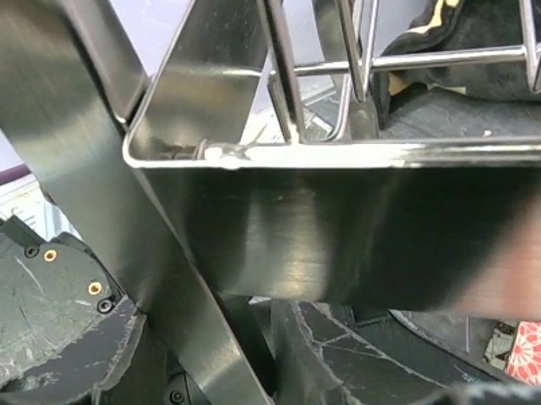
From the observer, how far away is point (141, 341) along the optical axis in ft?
0.299

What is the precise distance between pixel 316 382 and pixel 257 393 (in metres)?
0.060

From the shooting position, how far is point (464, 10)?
0.486 m

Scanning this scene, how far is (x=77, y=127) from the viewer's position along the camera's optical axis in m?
0.079

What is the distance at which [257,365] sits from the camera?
0.407 feet

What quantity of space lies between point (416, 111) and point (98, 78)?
1.720 feet

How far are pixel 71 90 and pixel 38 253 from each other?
0.107 metres

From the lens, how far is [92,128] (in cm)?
7.9

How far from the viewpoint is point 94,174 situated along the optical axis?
8.5cm

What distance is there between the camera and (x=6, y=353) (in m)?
0.151

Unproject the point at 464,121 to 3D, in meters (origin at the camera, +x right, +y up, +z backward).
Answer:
(0.192, 0.080, -0.540)

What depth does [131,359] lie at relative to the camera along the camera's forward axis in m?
0.084

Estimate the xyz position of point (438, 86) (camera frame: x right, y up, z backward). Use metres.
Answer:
(0.173, 0.119, -0.564)

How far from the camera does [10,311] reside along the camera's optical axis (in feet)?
0.519

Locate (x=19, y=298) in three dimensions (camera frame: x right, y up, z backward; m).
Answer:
(-0.079, -0.030, -0.159)

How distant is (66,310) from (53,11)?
0.106 meters

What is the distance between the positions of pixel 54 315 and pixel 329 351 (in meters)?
0.096
